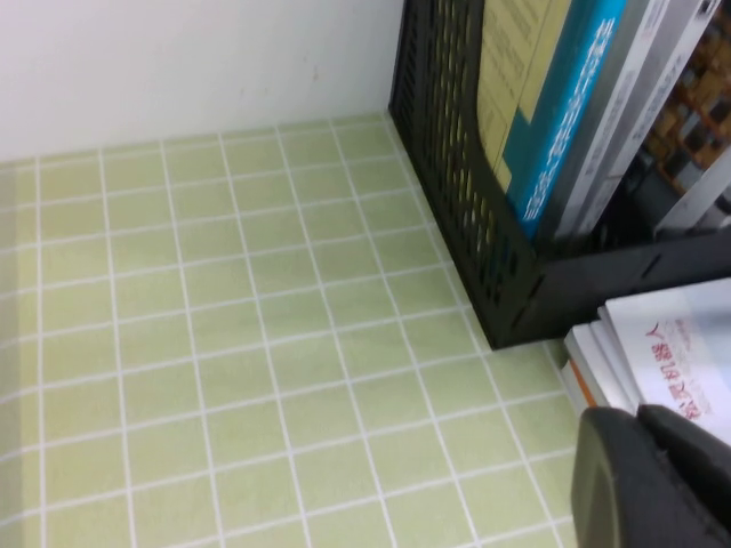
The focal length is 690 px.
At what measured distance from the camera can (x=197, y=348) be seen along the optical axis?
0.49 m

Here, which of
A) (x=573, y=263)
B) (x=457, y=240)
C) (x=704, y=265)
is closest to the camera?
(x=573, y=263)

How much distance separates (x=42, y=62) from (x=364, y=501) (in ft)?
1.29

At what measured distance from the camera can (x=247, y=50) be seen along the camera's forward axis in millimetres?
562

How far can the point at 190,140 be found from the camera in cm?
61.0

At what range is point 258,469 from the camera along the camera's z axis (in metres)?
0.44

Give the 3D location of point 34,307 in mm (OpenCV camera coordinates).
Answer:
(-235, 18, 497)

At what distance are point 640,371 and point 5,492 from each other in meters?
0.40

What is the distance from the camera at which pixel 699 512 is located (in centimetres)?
8.2

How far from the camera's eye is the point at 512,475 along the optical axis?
450 mm

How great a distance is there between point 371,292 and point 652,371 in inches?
7.96

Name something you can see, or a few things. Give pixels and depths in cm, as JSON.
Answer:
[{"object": "green checked table", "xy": [229, 341], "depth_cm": 49.2}]

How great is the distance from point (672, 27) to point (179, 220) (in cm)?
37.3

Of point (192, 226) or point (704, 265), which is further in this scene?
point (192, 226)

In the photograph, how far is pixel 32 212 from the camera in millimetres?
548

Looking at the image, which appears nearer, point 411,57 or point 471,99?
point 471,99

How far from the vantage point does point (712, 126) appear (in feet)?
1.31

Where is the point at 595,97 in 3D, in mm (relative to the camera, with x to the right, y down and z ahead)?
(124, -101, 382)
